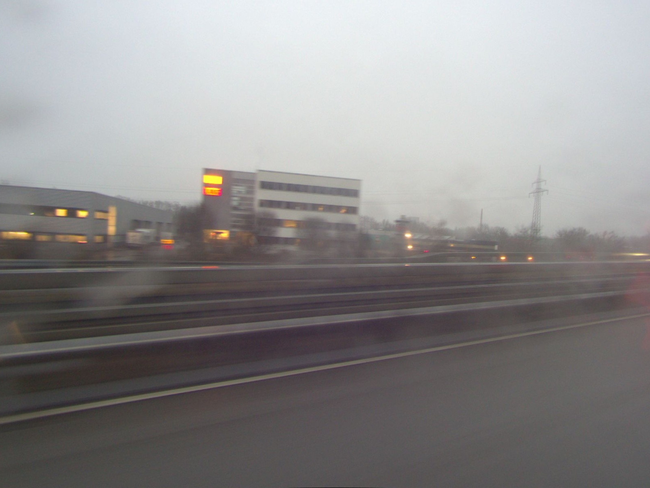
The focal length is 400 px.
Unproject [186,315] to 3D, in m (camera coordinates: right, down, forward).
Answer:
(-1.76, 0.87, 5.14)

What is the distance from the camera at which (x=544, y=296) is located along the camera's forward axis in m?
9.47

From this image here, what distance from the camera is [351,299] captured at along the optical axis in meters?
6.38

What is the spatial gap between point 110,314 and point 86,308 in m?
0.28

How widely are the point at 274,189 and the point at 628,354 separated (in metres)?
72.1

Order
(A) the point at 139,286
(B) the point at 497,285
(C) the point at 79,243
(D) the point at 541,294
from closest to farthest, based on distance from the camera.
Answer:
(A) the point at 139,286 < (B) the point at 497,285 < (D) the point at 541,294 < (C) the point at 79,243

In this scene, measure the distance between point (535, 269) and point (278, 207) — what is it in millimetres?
69130

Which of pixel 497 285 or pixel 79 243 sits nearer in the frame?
pixel 497 285

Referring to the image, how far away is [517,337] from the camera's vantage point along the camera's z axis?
255 inches

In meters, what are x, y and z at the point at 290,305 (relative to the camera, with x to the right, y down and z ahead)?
(-0.50, 0.86, 5.84)

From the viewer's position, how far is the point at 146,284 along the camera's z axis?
5142 mm

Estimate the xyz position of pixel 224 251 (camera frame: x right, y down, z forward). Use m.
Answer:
(-7.04, 0.53, 28.44)

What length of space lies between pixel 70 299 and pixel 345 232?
30.4m

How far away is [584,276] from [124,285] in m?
11.2

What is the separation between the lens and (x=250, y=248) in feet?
97.9

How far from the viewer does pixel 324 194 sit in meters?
78.7

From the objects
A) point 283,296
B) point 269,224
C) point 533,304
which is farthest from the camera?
point 269,224

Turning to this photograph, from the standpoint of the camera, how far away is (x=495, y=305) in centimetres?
863

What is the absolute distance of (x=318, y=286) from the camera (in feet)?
22.8

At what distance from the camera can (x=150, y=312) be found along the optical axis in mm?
4957

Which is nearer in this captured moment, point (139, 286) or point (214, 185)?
point (139, 286)

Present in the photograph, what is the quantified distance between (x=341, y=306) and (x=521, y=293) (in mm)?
4551

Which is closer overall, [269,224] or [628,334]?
[628,334]
